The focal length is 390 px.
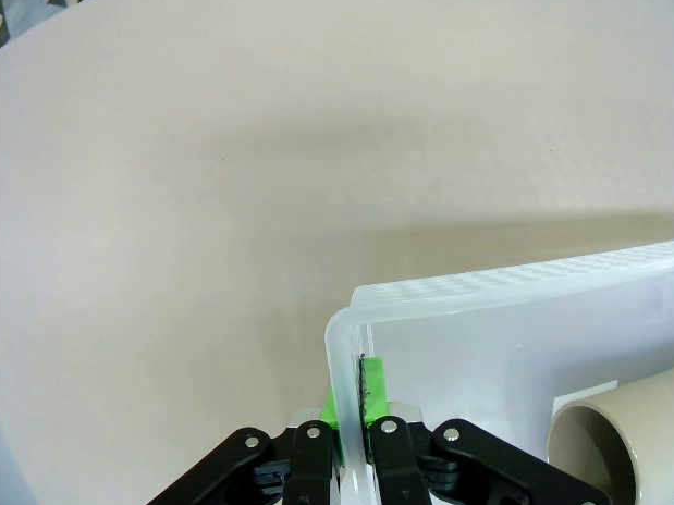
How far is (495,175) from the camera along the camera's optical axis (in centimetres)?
19.4

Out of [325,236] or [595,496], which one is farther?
[325,236]

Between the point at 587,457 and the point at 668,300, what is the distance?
0.356 ft

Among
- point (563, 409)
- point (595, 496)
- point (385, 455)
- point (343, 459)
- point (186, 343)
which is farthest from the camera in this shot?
point (186, 343)

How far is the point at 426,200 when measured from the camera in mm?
200

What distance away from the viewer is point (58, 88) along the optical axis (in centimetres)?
21.3

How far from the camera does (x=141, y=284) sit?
0.226 metres

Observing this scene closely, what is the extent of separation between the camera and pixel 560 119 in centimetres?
18.4

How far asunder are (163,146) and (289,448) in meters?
0.184

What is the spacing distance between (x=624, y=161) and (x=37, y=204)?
38.7cm

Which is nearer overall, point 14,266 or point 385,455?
point 385,455

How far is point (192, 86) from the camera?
203 millimetres

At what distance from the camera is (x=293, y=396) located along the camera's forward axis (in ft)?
0.739

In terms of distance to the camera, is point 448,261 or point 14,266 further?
point 14,266

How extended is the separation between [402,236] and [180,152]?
0.134 meters

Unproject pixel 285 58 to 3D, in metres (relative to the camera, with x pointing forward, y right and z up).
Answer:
(0.196, -0.028, 0.106)

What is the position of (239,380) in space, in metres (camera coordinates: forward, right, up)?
(0.227, -0.060, -0.078)

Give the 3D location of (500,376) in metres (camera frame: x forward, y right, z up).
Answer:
(0.198, 0.090, -0.068)

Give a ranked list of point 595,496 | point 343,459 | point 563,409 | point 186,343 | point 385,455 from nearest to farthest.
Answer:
point 595,496
point 385,455
point 343,459
point 563,409
point 186,343

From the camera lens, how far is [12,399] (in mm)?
265

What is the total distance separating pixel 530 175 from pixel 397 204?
75mm

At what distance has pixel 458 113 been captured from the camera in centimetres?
19.1

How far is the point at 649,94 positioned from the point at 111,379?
1.334ft
